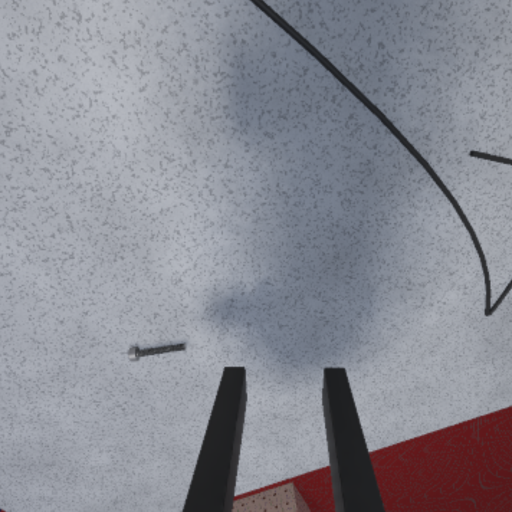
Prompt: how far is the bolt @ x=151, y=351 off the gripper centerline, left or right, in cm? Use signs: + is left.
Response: +9

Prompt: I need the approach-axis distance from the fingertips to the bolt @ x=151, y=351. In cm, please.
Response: 8

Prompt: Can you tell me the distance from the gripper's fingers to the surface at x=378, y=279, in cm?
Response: 12

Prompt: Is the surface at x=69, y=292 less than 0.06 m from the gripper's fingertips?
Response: No.

